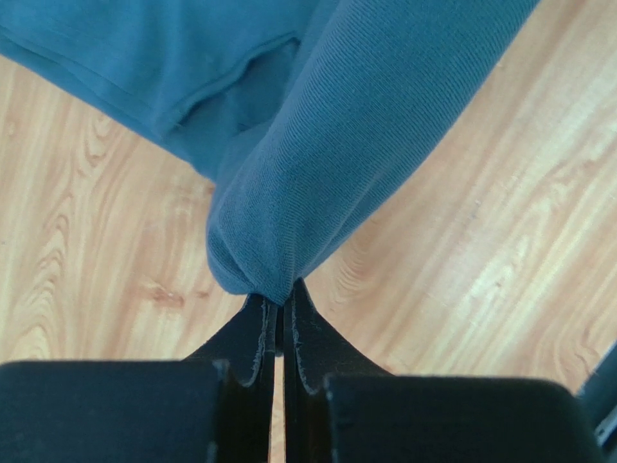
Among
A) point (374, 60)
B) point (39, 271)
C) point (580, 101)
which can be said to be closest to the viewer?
point (374, 60)

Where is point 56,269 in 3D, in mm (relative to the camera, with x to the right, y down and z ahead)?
(-202, 31, 321)

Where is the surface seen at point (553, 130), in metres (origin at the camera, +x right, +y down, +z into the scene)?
(0.144, -0.060, 0.254)

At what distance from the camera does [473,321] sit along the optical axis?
284 millimetres

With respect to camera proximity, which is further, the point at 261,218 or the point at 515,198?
the point at 515,198

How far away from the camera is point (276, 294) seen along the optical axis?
11.9cm

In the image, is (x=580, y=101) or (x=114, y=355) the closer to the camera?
(x=580, y=101)

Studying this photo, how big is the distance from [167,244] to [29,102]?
146 mm

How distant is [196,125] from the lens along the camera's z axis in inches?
10.88

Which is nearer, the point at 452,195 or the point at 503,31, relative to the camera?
the point at 503,31

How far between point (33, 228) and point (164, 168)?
0.415 ft

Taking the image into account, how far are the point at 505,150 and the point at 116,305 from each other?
298mm

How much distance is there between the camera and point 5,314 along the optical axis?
0.337 meters

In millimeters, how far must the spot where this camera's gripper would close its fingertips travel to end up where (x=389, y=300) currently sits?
157

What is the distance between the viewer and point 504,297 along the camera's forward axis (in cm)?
27.8

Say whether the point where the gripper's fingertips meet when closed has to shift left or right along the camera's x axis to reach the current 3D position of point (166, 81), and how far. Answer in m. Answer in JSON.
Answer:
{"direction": "left", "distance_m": 0.084}

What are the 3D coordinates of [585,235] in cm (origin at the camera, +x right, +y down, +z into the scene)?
(16.9, 0.3, 26.3)

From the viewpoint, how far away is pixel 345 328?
0.297 meters

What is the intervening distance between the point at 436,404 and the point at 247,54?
0.267 m

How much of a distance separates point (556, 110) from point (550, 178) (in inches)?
1.56

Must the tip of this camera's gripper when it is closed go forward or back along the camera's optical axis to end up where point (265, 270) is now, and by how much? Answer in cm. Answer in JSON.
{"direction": "back", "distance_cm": 2.0}

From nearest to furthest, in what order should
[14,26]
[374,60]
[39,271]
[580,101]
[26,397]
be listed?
[26,397] < [374,60] < [580,101] < [14,26] < [39,271]

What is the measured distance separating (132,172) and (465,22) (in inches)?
9.62

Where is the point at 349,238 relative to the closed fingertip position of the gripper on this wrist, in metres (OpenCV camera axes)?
(0.037, -0.015, 0.135)

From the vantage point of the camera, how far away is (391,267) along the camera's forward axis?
28.4cm

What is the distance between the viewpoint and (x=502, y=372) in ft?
0.945

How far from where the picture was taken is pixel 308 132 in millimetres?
127
